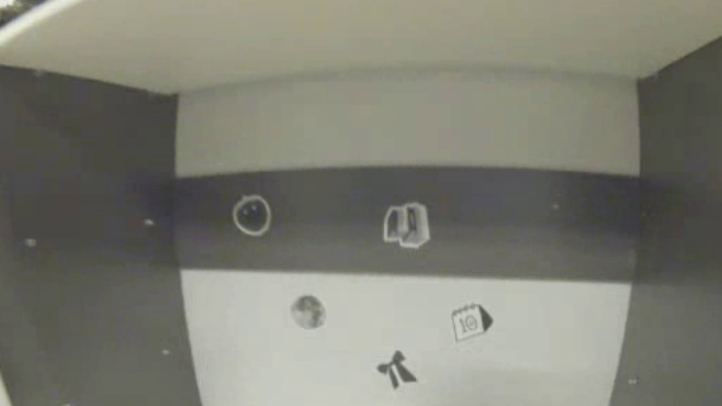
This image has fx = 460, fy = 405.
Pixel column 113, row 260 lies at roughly 38.7 cm from the camera.
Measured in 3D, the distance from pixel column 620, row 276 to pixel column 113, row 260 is 51.0 cm.
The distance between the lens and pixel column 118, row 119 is 39.7 cm.
